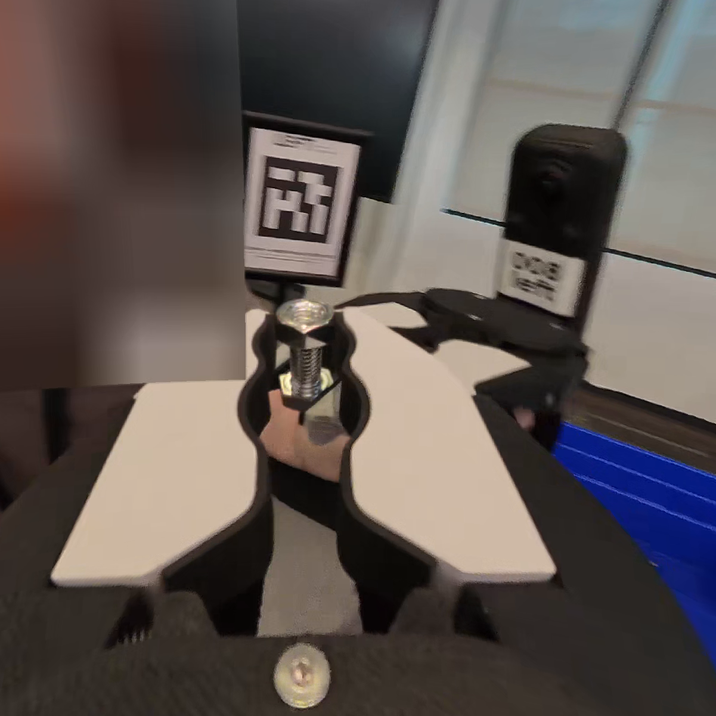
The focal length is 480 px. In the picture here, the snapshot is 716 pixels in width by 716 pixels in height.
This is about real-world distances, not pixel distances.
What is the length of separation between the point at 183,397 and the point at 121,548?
33mm

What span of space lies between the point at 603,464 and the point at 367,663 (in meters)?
0.559

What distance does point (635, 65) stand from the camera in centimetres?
239.7

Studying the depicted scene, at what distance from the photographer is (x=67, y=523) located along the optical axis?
2.64 inches

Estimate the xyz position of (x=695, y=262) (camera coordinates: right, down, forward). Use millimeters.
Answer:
(1650, -482, 2568)

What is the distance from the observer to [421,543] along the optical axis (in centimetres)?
7.0

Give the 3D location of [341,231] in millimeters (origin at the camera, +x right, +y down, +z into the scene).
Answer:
(-43, -261, 972)

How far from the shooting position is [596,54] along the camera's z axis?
95.75 inches

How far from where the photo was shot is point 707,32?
2.277 m

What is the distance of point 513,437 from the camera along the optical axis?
8.9 centimetres

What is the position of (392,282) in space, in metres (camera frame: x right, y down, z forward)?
(0.190, -0.485, 3.067)

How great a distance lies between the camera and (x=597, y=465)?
0.547 m

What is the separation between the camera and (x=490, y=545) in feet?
0.232

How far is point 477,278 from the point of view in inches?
113.71
